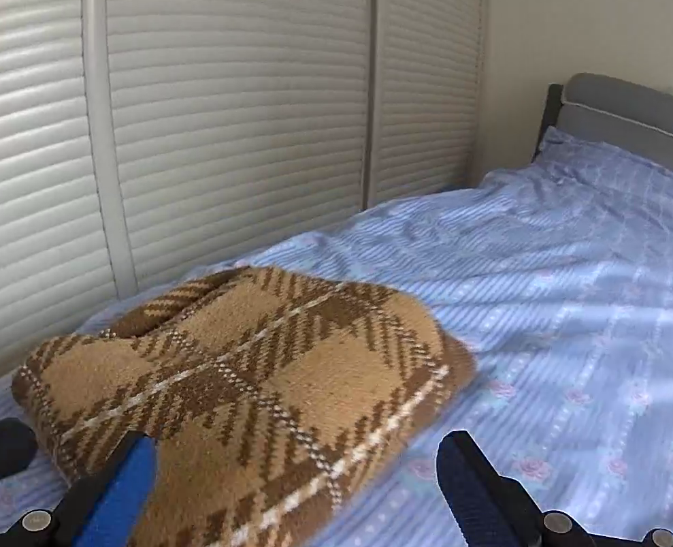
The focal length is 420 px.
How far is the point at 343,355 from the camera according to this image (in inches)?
8.90

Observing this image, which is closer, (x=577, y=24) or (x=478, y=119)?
(x=577, y=24)

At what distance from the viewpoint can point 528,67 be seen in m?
1.725

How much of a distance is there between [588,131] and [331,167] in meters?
1.039

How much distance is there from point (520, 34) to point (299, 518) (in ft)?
7.243

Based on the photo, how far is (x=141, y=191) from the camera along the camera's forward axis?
33.10 inches

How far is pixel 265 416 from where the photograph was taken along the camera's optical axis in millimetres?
187

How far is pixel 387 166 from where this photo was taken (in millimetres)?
1549

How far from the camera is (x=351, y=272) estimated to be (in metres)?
0.471

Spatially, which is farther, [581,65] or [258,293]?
[581,65]

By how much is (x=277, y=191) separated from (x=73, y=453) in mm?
1077

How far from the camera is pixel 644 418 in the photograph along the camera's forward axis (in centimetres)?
26.3

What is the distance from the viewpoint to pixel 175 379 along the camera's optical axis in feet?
0.680

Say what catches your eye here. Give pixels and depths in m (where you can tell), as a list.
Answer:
- blue flowered bed sheet (629, 361): 0.329 m
- grey padded headboard (665, 122)

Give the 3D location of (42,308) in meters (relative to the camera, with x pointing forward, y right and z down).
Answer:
(0.707, -0.600, 0.059)

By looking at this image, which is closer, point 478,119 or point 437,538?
point 437,538

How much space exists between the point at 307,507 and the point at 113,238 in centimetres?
80.6

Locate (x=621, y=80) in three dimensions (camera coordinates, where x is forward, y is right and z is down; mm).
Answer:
(1371, 1247, -863)
